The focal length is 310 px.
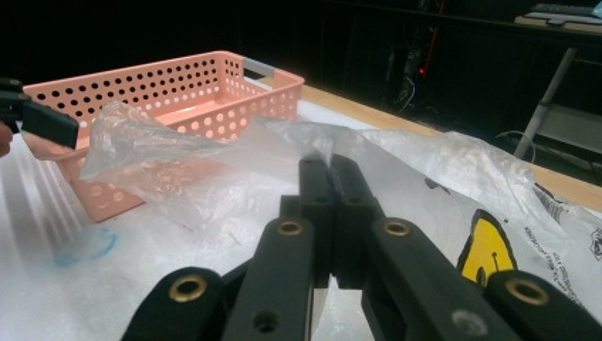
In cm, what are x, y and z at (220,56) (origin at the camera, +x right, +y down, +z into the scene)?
(-13.5, -19.3, 52.0)

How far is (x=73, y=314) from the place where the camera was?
0.222 m

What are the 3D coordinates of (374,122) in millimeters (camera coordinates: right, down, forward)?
(123, -79, 518)

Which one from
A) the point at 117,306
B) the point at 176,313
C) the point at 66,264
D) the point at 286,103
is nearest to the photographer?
the point at 176,313

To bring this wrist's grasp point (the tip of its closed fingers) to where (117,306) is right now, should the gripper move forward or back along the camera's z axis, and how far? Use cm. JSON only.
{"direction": "forward", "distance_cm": 11.6}

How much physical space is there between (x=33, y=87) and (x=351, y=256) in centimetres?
46.0

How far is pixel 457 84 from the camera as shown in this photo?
1.762m

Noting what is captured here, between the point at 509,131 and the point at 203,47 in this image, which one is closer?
the point at 203,47

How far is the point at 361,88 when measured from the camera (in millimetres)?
1831

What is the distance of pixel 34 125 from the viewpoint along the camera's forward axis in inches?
9.02

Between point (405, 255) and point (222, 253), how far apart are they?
0.763ft

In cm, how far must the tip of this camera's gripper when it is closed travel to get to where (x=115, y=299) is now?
21.2

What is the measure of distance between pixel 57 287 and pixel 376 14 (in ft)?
4.098

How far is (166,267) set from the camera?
0.843 ft

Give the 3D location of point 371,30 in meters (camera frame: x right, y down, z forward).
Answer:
(0.379, -0.749, 1.650)

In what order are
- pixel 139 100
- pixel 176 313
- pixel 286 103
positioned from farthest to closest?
pixel 139 100 > pixel 286 103 > pixel 176 313

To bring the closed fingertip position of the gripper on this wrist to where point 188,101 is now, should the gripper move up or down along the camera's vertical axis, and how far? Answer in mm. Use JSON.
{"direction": "up", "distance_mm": 122}

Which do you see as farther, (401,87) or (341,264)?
(401,87)

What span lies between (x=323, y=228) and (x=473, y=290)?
0.120 feet

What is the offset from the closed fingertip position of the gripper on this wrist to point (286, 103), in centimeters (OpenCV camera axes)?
(-2.8, -9.4, 29.0)

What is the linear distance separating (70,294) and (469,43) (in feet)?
6.358

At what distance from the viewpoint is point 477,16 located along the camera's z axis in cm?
162.9

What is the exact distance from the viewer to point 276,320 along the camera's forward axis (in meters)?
0.048

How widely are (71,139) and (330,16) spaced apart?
1499 mm

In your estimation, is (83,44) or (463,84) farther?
(463,84)

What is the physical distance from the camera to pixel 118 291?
9.35 inches

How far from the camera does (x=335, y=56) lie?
1.652m
